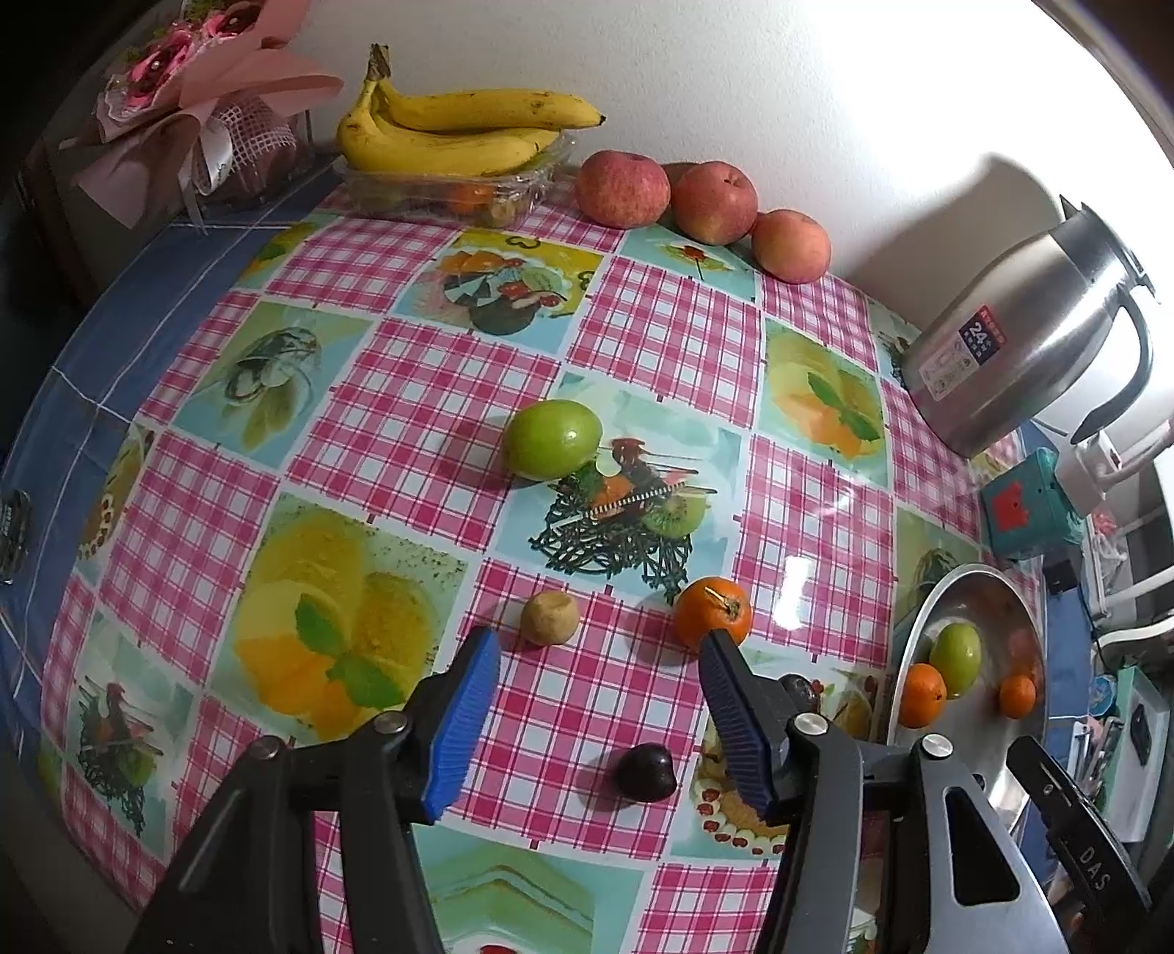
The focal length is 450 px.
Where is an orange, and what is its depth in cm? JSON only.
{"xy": [923, 697], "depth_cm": 19.2}
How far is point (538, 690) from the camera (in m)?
0.194
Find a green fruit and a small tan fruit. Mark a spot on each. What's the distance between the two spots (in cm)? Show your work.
Green fruit: at (552, 439), depth ≈ 20.4 cm
Small tan fruit: at (548, 614), depth ≈ 18.6 cm
Offset in the image plane ≈ 7.7 cm
Depth offset = 20.4 − 18.6 = 1.8 cm
Total distance = √(offset in the image plane² + depth offset²) = √(7.7² + 1.8²) = 7.9 cm
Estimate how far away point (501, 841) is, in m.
0.163
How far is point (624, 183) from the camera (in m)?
0.281
